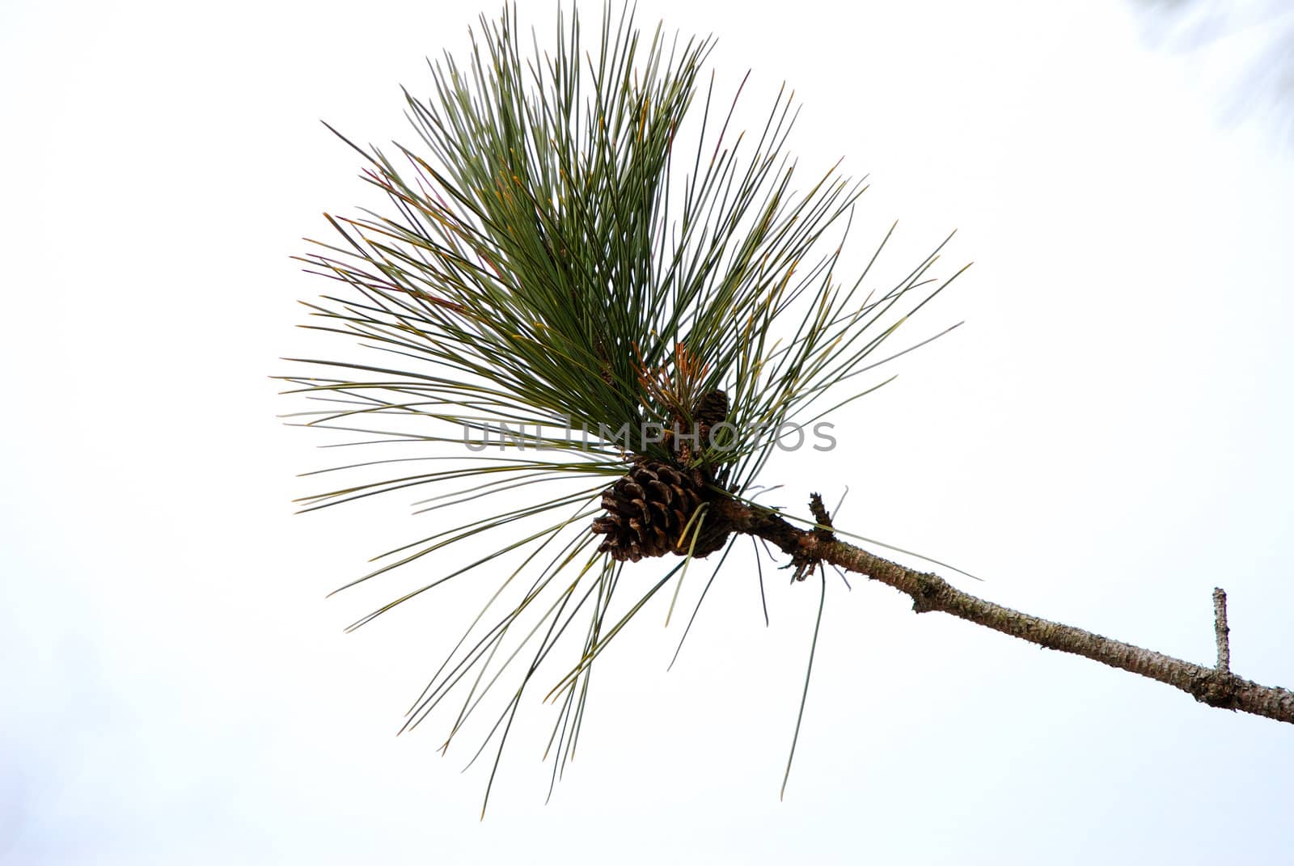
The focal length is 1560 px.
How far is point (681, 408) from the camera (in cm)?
73.9
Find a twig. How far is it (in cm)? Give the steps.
Location: (1222, 631)
Edge pixels: (1218, 588), (1224, 672)
Apparent size = √((1224 - 1218)² + (672 - 588)²) = 84 px
Actual size ≈ 3.6 cm
Depth = focal length × actual size / apparent size = 1560 × 3.6 / 84 = 66.9 cm
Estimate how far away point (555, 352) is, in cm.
72.2
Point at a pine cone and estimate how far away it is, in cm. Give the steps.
Location: (655, 514)
Edge pixels: (593, 521), (726, 530)
Apparent size = √((726 - 593)² + (530 - 521)²) = 133 px
Actual size ≈ 6.1 cm
Depth = focal length × actual size / apparent size = 1560 × 6.1 / 133 = 71.5 cm
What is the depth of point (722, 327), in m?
0.757
